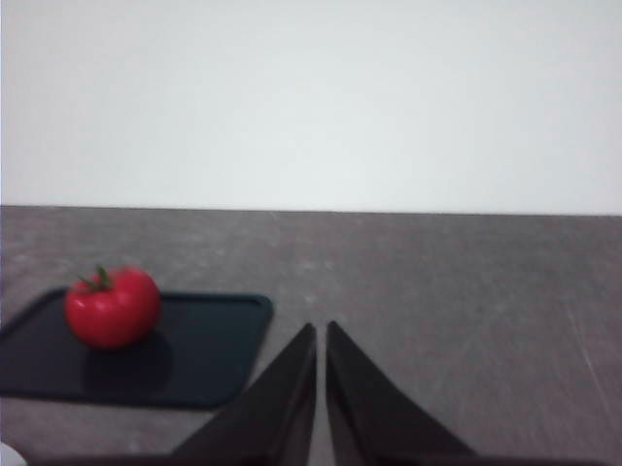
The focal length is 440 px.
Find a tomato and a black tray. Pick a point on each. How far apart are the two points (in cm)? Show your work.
Tomato: at (111, 307), depth ≈ 38.8 cm
Black tray: at (194, 354), depth ≈ 41.0 cm
Difference across the image ≈ 8.3 cm
Depth difference = 41.0 - 38.8 = 2.2 cm
Total distance = √(difference across the image² + depth difference²) = √(8.3² + 2.2²) = 8.6 cm
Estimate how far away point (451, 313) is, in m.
0.472
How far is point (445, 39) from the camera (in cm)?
62.8
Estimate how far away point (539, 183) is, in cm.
69.8
